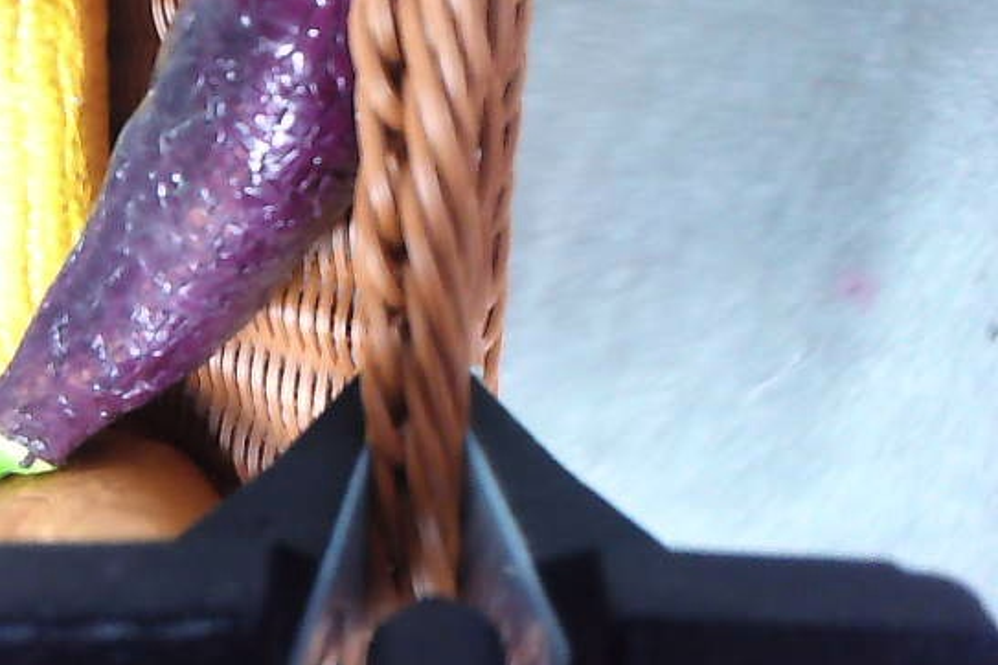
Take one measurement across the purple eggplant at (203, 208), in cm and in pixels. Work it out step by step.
True span ~ 4.1 cm
Edge pixels: (111, 162), (301, 258)
Apparent span = sqrt((301 - 111)**2 + (258 - 162)**2) = 213 px
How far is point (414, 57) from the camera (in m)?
0.096
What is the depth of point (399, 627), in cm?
7.1
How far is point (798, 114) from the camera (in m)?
0.259
